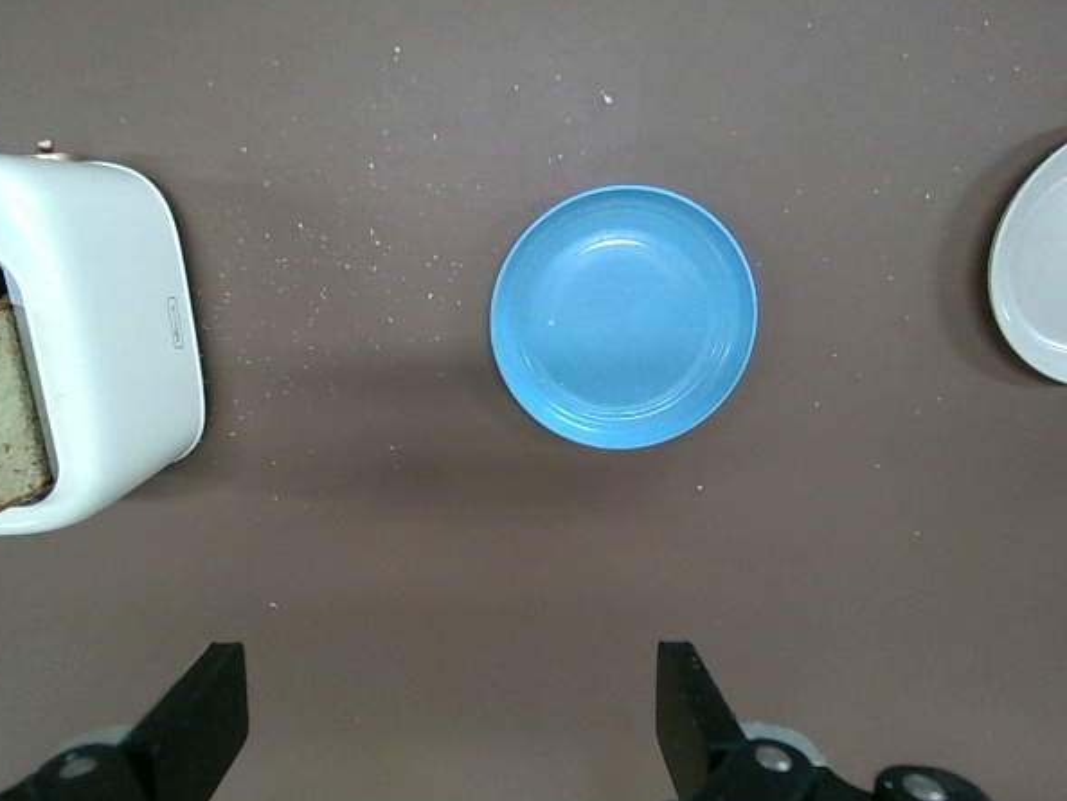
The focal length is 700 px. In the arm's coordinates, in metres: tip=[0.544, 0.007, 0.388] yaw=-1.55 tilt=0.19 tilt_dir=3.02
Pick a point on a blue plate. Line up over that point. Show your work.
Blue plate: at (625, 308)
Spot straight below the gripper: (495, 341)
Error right in the image ≈ 0.099 m
Error up in the image ≈ 0.021 m
Image right, in the arm's axes = (cos(yaw), sin(yaw)) = (cos(-1.55), sin(-1.55)) = (0.021, -1.000)
Image up, in the arm's axes = (-sin(yaw), cos(yaw)) = (1.000, 0.021)
Move = error right × image right + error up × image up = 0.099 × (0.021, -1.000) + 0.021 × (1.000, 0.021) = (0.023, -0.099) m
Target = tip + move = (0.544, 0.007) + (0.023, -0.099) = (0.567, -0.092) m
Distance to move = √(0.023² + (-0.099)²) = 0.102 m
Lined up before moving (within 0.02 m)? 0.102 ≥ 0.02, so no
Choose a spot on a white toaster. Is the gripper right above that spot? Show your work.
White toaster: at (78, 236)
Spot straight below the gripper: (495, 341)
Error right in the image ≈ -0.236 m
Error up in the image ≈ 0.088 m
Image right, in the arm's axes = (cos(yaw), sin(yaw)) = (cos(-1.55), sin(-1.55)) = (0.021, -1.000)
Image up, in the arm's axes = (-sin(yaw), cos(yaw)) = (1.000, 0.021)
Move = error right × image right + error up × image up = -0.236 × (0.021, -1.000) + 0.088 × (1.000, 0.021) = (0.083, 0.238) m
Target = tip + move = (0.544, 0.007) + (0.083, 0.238) = (0.627, 0.245) m
Distance to move = √(0.083² + 0.238²) = 0.252 m
Lined up (within 0.02 m)? 0.252 ≥ 0.02, so no
